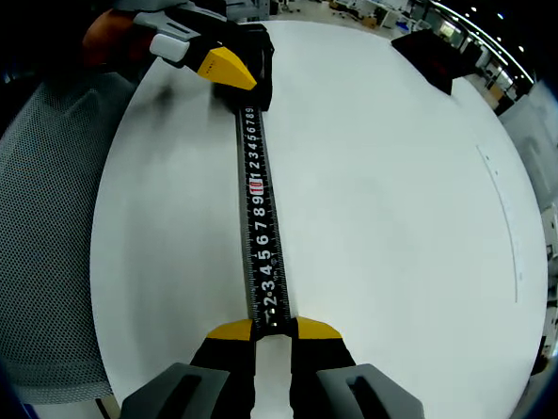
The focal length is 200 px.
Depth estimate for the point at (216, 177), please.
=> About 15.4 cm
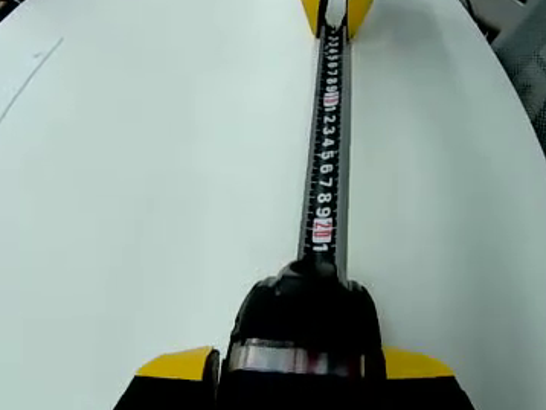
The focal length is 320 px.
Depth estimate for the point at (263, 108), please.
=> About 23.4 cm
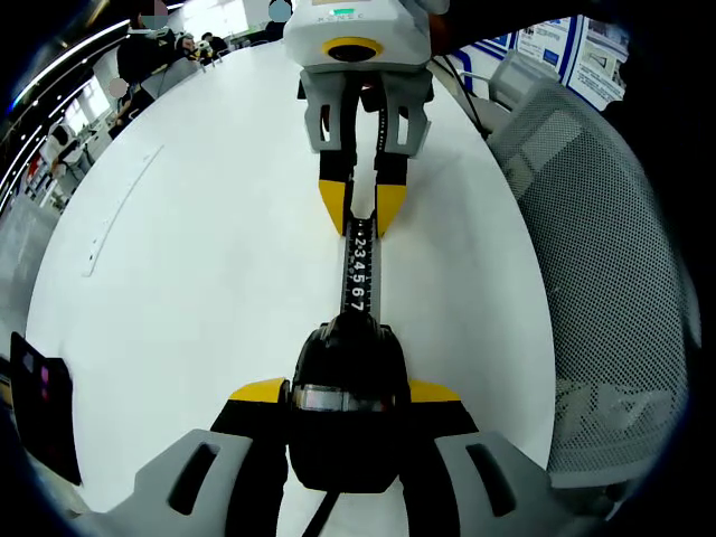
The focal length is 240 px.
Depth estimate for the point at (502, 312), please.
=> About 16.4 cm
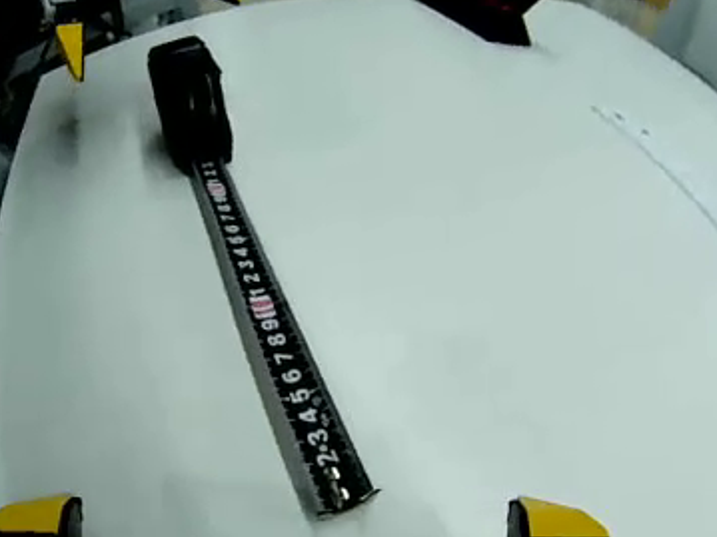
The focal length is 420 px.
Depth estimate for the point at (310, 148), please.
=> About 28.3 cm
